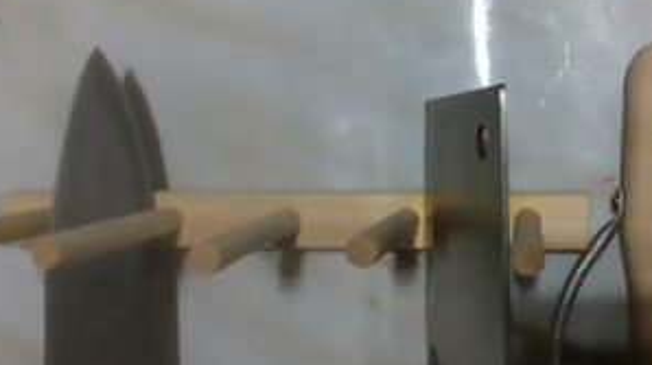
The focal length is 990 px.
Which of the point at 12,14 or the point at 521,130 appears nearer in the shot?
the point at 521,130

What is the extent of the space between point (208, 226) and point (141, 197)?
0.025 meters

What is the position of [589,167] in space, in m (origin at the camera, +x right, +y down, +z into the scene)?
(0.095, -0.006, 0.351)

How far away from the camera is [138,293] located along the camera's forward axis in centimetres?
35.4

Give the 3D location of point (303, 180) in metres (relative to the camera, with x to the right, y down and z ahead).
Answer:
(-0.008, -0.001, 0.371)

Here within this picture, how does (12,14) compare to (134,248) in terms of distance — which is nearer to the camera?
(134,248)

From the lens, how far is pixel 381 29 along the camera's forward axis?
1.194 feet

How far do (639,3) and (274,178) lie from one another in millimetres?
148

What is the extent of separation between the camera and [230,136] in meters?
0.376

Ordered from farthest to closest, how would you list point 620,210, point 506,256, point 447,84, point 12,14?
1. point 12,14
2. point 447,84
3. point 620,210
4. point 506,256

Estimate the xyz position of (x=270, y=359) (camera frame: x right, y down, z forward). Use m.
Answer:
(-0.021, 0.066, 0.375)

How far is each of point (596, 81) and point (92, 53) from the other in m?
0.176

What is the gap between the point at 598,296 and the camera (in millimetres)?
351

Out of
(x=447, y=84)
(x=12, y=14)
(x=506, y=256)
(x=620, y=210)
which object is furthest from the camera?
(x=12, y=14)

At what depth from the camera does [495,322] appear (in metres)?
0.275

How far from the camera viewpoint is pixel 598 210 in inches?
13.78

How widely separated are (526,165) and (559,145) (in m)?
0.014

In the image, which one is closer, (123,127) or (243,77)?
(123,127)

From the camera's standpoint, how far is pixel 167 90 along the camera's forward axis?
380 millimetres

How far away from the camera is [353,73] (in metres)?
0.366

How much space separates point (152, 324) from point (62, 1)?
0.412ft

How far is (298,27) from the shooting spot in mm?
370

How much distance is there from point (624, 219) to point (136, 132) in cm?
17.3
